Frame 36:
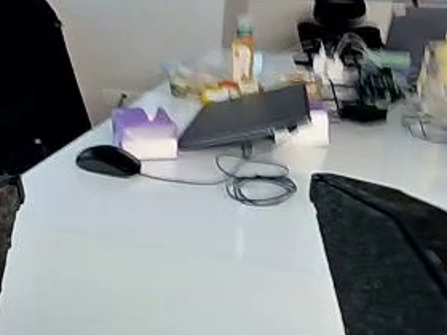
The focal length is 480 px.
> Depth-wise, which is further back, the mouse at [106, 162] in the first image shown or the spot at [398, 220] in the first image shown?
mouse at [106, 162] in the first image shown
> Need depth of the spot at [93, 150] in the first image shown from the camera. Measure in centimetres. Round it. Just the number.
71
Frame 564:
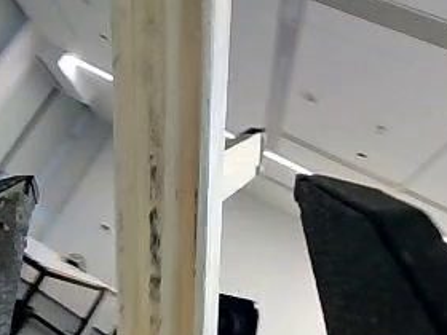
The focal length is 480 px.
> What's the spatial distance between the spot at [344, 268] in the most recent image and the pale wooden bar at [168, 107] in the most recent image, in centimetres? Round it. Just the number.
6
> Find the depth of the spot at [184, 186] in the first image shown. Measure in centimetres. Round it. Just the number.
69
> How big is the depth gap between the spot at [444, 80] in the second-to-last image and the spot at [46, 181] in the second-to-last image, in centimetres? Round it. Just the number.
49
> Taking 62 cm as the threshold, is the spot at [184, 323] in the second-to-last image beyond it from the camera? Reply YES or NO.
NO
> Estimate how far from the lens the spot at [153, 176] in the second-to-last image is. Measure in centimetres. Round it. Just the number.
71
